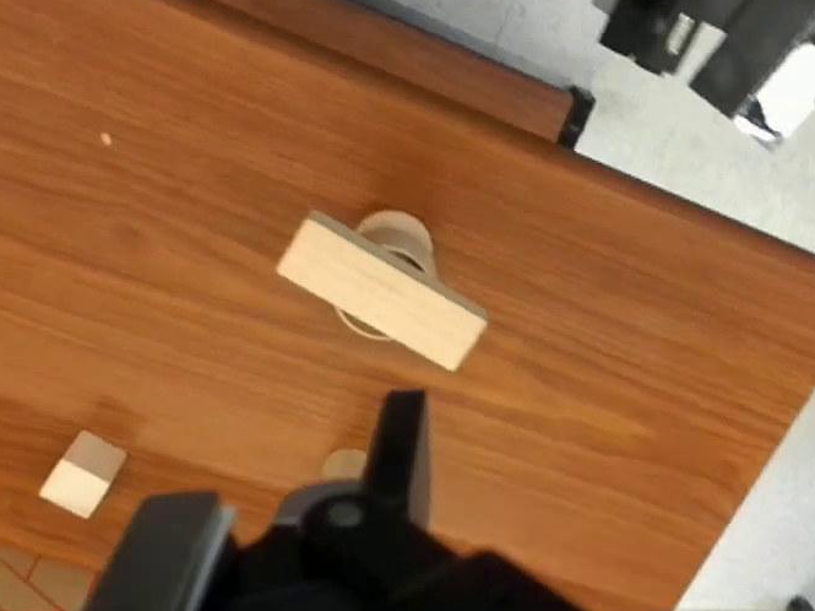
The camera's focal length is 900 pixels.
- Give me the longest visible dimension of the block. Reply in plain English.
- The estimated length of the block is 90 millimeters.
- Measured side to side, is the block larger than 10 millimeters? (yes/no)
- Yes.
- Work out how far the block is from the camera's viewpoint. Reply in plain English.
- From where the picture was taken, the block is about 386 millimeters away.
